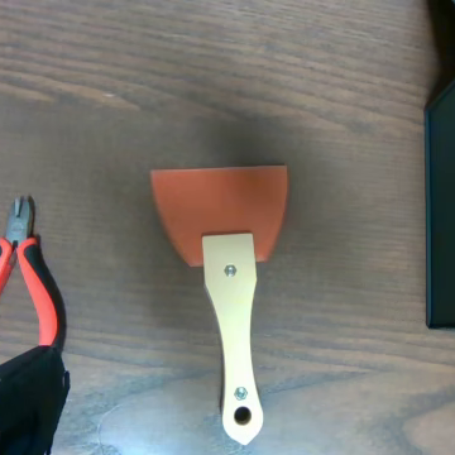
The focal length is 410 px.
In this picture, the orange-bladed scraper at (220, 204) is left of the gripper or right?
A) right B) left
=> B)
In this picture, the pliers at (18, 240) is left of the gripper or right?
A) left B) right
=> A)
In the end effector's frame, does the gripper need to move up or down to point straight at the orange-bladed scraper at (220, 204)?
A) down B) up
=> A)
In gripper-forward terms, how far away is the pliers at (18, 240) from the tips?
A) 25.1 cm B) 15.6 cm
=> B)
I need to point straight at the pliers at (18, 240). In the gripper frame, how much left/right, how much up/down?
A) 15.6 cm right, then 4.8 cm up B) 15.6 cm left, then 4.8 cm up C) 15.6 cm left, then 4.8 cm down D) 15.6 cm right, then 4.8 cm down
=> C)
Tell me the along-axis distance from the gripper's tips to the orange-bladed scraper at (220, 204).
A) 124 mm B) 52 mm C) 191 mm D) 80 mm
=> C)
